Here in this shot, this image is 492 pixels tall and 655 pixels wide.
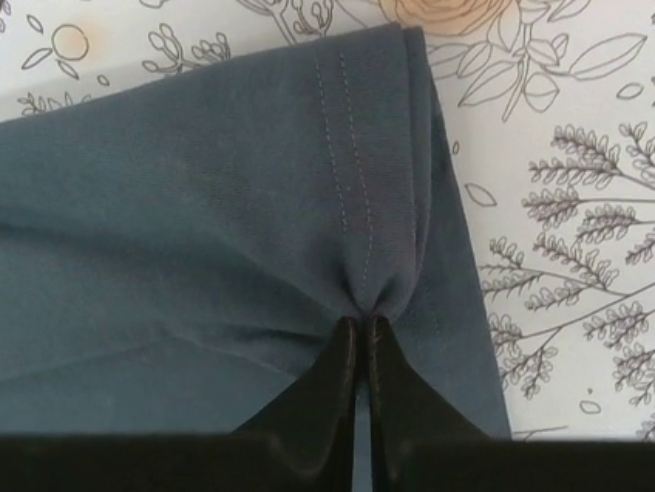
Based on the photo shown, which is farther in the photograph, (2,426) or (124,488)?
(2,426)

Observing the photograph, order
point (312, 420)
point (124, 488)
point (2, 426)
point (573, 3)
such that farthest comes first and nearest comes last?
1. point (2, 426)
2. point (573, 3)
3. point (312, 420)
4. point (124, 488)

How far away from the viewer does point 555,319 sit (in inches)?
6.82

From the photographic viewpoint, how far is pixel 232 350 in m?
0.17

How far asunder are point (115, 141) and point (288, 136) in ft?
0.14

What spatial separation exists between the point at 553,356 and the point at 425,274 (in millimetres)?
48

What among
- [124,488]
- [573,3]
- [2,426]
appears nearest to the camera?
[124,488]

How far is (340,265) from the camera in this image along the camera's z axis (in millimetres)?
156

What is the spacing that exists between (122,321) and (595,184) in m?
0.14

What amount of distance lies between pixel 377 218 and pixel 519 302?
0.173 feet

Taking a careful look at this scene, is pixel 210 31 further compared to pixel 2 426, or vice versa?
pixel 2 426

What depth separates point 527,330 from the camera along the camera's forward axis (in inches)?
6.88

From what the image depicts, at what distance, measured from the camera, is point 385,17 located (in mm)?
153

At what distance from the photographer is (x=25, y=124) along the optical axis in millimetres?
159

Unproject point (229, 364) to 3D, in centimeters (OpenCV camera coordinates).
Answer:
(-2.8, 3.4, 17.8)

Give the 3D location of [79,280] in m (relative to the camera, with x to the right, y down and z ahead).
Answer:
(-0.067, 0.010, 0.170)

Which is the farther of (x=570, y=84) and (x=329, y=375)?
(x=570, y=84)

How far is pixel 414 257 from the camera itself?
0.16 m

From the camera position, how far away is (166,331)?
0.569 feet

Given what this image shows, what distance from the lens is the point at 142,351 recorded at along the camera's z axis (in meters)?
0.18

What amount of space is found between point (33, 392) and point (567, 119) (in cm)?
17.2

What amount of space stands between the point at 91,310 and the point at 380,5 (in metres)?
0.11

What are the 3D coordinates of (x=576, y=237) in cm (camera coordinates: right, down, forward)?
(7.0, -0.2, 16.6)
